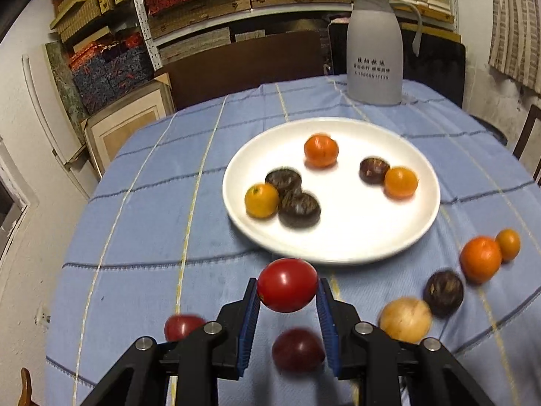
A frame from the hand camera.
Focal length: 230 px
> how wide would u say the red tomato at pixel (x=287, y=285) is
30 mm
> From the camera, how far is the red tomato at pixel (x=287, y=285)?
104 mm
> Which is the more distant of the plate and the white jug?
the white jug
> Let me know the depth of the orange at pixel (x=481, y=255).
156 mm
